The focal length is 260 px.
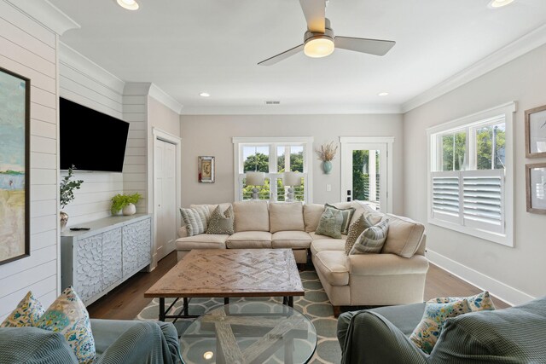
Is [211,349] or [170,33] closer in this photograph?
[211,349]

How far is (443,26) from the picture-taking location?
2.34 metres

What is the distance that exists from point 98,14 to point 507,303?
187 inches

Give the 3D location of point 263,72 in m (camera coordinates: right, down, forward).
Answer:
(-0.13, -1.40, 3.34)

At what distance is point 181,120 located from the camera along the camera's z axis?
5055mm

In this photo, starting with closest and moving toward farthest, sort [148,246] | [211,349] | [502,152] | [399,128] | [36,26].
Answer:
[211,349]
[36,26]
[502,152]
[148,246]
[399,128]

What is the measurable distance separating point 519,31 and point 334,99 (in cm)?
245

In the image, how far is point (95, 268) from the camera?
2.61 metres

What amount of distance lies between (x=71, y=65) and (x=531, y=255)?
5159mm

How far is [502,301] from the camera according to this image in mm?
2803

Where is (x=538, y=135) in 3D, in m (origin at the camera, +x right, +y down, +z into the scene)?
(2.50, -0.43, 2.47)

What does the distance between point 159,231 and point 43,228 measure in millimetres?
2182

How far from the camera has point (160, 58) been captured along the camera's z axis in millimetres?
2971

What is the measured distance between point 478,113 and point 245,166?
12.0 feet

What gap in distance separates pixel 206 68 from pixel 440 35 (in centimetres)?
252

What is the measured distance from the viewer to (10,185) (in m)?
1.81

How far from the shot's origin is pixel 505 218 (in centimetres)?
286

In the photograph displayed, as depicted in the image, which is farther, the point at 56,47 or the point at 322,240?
the point at 322,240

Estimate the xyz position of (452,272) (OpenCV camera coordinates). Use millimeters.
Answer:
(2476, 1247, 3615)

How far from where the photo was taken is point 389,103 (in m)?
4.85

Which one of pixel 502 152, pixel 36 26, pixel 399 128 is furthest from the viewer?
pixel 399 128

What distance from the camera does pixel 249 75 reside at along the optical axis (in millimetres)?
3463

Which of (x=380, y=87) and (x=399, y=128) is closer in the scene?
(x=380, y=87)
